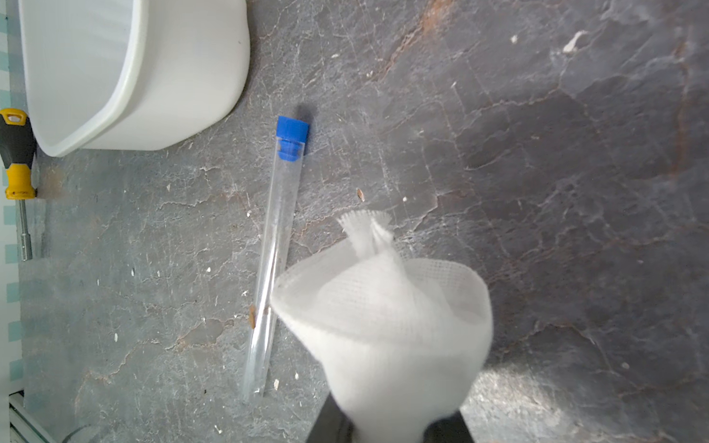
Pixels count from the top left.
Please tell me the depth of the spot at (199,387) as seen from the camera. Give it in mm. about 249 millimetres
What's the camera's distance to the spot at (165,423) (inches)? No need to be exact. about 11 inches
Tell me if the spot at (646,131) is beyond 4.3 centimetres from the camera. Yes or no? yes
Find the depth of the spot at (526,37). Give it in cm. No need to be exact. about 11 centimetres
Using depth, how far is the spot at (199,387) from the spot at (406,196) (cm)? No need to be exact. about 21 centimetres
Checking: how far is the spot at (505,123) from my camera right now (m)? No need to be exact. about 0.12 metres
